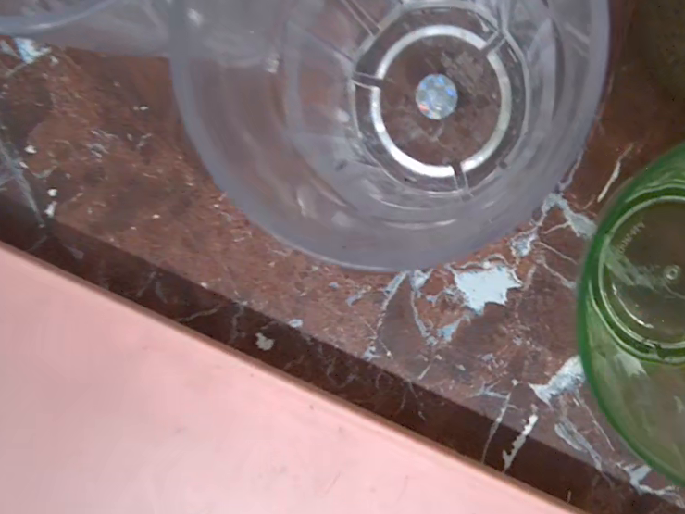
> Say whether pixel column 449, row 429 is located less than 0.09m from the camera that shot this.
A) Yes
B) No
B)
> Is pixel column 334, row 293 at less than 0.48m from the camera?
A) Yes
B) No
A)
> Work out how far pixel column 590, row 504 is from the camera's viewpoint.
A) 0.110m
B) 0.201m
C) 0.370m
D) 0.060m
B)
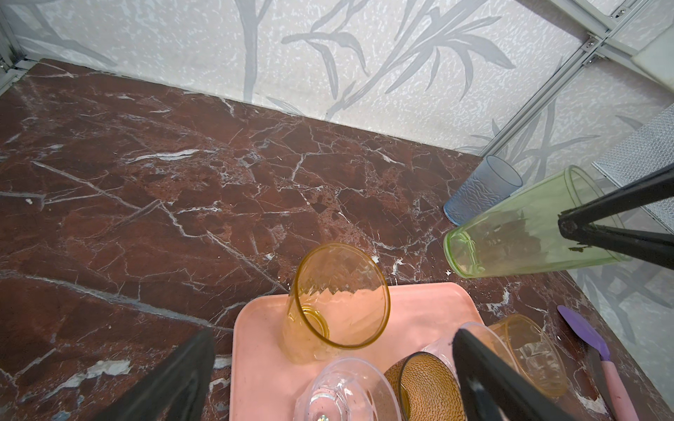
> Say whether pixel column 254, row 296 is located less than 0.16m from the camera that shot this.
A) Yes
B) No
B)
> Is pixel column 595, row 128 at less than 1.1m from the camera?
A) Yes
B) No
A)
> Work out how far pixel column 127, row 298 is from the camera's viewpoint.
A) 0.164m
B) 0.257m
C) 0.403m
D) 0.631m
B)
